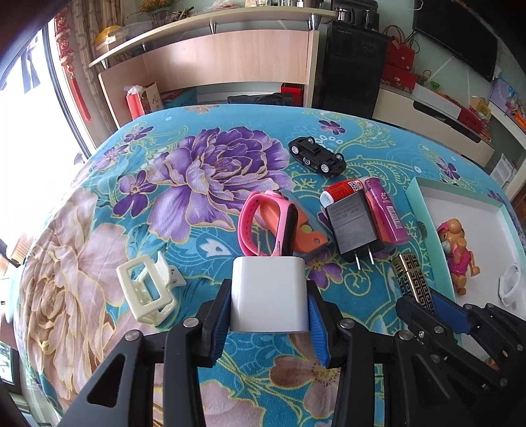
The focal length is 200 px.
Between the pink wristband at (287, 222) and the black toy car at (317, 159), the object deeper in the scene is the black toy car.
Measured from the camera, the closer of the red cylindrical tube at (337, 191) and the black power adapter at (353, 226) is the black power adapter.
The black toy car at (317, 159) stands 1.0 inches high.
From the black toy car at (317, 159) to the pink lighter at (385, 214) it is 3.9 inches.
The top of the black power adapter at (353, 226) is 1.5 inches above the tabletop.
